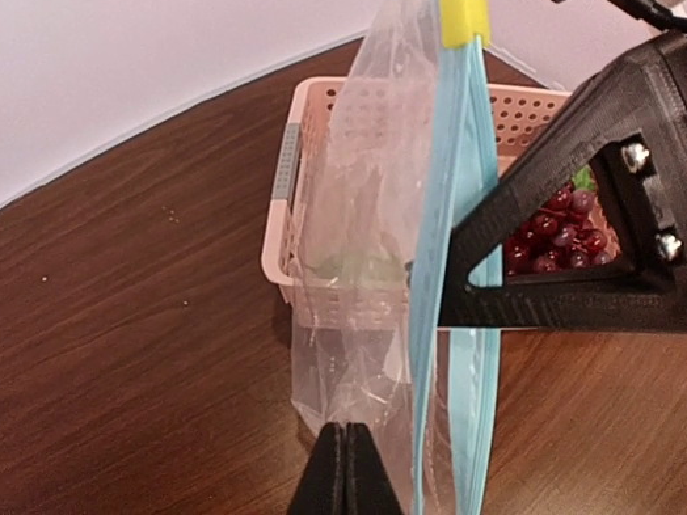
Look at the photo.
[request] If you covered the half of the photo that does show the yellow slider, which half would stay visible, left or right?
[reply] left
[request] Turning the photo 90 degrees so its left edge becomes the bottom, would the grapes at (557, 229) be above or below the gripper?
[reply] above
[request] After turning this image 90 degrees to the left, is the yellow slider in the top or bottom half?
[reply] top
